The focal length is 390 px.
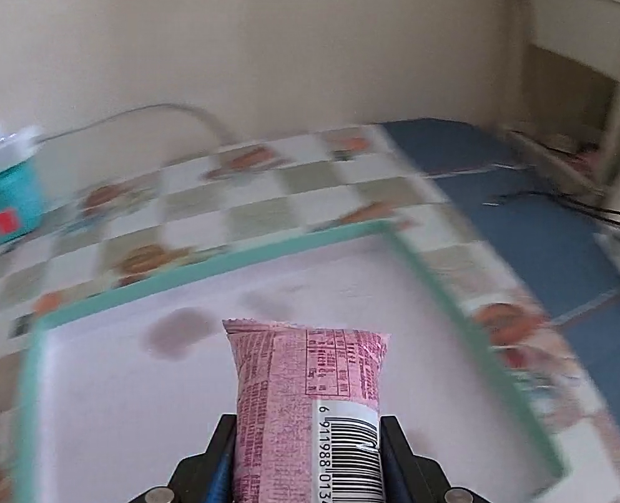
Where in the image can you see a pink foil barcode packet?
(298, 445)

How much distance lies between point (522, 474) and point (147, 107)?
52.8cm

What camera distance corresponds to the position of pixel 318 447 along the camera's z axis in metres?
0.089

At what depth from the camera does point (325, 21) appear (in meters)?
0.438

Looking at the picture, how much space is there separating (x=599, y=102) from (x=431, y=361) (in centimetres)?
77.2

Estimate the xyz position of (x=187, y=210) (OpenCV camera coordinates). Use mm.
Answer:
(-127, -46, 389)

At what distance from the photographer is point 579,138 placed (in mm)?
628

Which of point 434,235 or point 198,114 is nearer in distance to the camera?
point 434,235

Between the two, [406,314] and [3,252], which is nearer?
[406,314]

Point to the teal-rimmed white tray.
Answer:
(454,308)

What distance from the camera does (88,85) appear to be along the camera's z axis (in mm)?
390

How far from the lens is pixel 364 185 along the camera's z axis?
405 millimetres

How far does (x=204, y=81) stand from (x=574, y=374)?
1.627 feet

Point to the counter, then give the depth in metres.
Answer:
(235,196), 0.402 metres

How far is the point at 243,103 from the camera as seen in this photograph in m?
0.480

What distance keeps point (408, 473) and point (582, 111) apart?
84.0cm

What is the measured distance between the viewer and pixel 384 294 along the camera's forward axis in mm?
281

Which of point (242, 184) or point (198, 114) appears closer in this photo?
point (242, 184)

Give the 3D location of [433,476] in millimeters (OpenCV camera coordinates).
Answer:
(30, 52, 77)

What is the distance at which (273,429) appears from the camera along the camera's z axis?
0.094 meters
